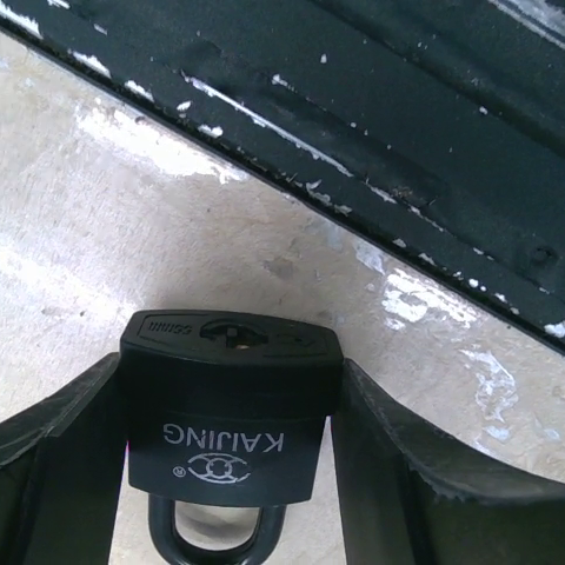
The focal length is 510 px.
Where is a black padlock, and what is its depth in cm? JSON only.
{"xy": [226, 373], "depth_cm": 11.9}
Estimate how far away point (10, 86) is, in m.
0.133
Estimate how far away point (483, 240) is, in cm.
13.5
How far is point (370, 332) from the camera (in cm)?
14.7
